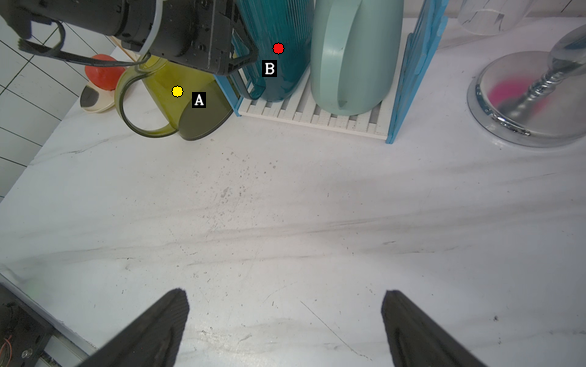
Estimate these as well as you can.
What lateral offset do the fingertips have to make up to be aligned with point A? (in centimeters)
left 20.0cm
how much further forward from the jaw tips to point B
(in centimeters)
29.5cm
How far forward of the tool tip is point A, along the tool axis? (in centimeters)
33.2cm
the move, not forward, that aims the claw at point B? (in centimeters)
left 1.6cm, up 12.0cm
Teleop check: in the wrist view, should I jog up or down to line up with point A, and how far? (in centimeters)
up 6.0cm
